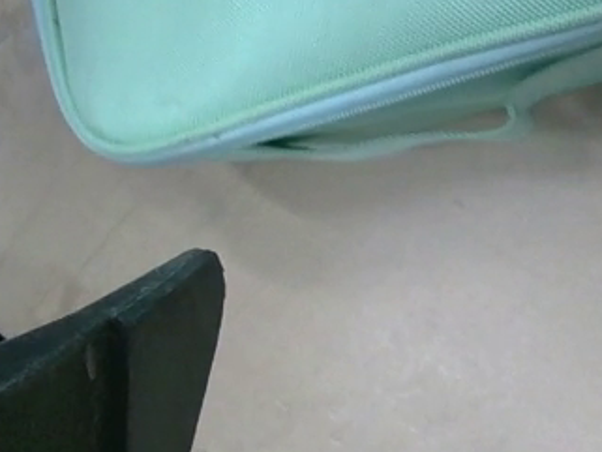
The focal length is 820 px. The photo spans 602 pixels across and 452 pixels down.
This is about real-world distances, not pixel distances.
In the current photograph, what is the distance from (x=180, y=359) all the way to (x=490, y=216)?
22.2 cm

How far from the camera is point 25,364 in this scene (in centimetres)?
10.0

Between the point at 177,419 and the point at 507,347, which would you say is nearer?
the point at 177,419

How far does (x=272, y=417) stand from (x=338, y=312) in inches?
2.35

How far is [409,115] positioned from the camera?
0.282m

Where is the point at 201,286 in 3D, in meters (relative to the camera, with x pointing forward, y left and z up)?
(0.144, 0.016, -0.010)

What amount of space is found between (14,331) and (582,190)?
12.22 inches

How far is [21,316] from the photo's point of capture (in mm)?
466

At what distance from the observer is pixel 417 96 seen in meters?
0.265

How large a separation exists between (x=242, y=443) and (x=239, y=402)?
0.019m

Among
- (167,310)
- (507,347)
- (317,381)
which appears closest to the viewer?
(167,310)

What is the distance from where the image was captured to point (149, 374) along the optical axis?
0.122m

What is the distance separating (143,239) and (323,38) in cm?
19.9

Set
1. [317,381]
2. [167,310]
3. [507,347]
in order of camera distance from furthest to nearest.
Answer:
[317,381] → [507,347] → [167,310]

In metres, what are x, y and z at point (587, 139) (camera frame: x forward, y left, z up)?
(0.310, -0.115, 0.034)

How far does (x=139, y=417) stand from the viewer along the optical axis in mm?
120

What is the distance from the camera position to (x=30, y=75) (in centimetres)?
46.2

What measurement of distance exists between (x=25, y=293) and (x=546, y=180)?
285 millimetres

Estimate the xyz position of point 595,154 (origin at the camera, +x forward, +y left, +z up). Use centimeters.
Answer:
(30.9, -11.7, 2.8)

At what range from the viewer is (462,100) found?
270 millimetres

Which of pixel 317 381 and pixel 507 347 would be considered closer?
pixel 507 347

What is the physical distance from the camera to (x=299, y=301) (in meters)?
0.380
